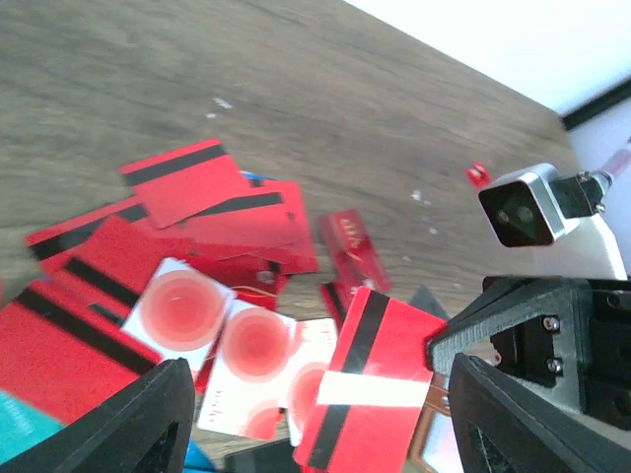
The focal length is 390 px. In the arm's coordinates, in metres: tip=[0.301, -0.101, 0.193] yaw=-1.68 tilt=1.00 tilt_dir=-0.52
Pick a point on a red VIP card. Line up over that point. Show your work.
Red VIP card: pixel (376, 381)
Spot straight below the gripper: (167, 409)
Error right in the image ≈ 0.072 m
Error up in the image ≈ 0.009 m
Image right, in the arm's axes = (cos(yaw), sin(yaw)) = (cos(-1.68), sin(-1.68)) = (-0.109, -0.994)
Image up, in the arm's axes = (-sin(yaw), cos(yaw)) = (0.994, -0.109)
Move = error right * image right + error up * image up = 0.072 * (-0.109, -0.994) + 0.009 * (0.994, -0.109) = (0.001, -0.073) m
New position = tip + move = (0.301, -0.101) + (0.001, -0.073) = (0.302, -0.174) m
Distance to move = sqrt(0.001^2 + (-0.073)^2) = 0.073 m
Lined up already (within 0.02 m)? 0.073 >= 0.02, so no
